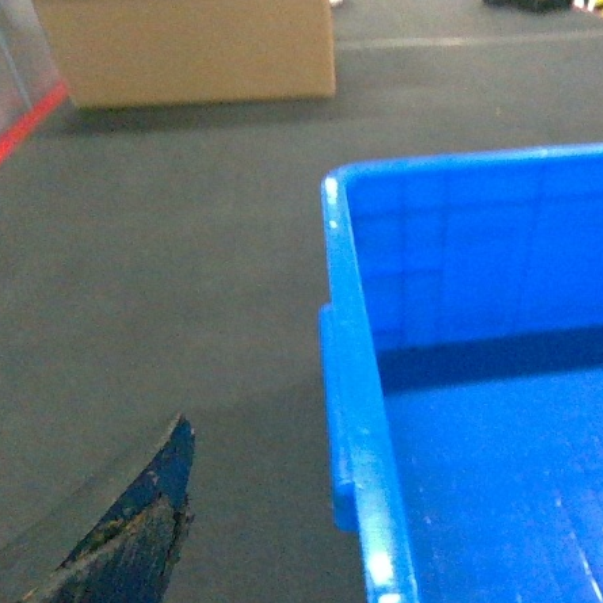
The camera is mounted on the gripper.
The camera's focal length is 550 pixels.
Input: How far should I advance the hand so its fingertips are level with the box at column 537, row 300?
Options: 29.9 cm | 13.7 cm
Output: 29.9 cm
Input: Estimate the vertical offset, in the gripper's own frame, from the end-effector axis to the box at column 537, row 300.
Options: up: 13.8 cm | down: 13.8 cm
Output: down: 13.8 cm
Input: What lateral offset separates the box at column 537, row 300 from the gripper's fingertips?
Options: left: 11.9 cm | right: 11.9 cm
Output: right: 11.9 cm
